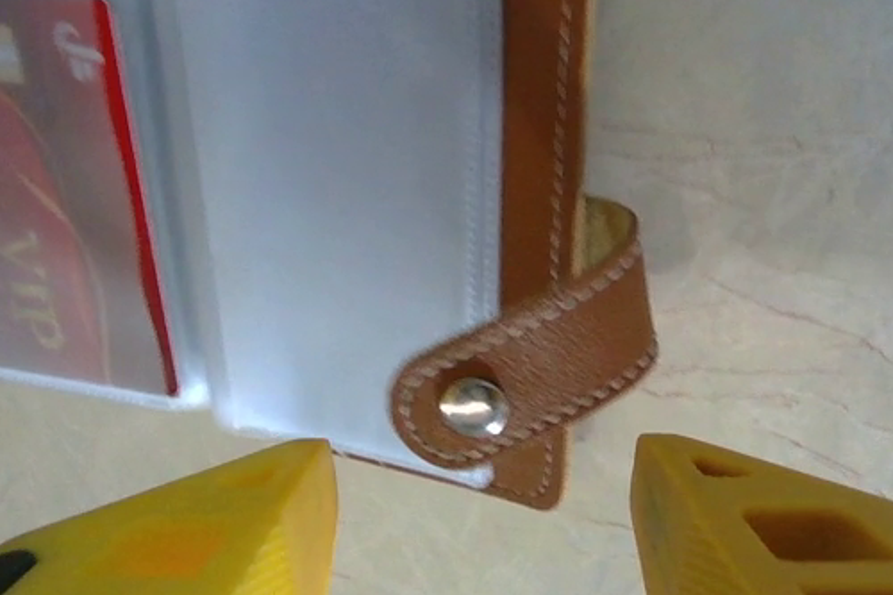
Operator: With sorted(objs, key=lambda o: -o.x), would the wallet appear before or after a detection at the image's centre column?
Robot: after
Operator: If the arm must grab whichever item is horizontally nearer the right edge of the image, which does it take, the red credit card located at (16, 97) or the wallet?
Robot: the wallet
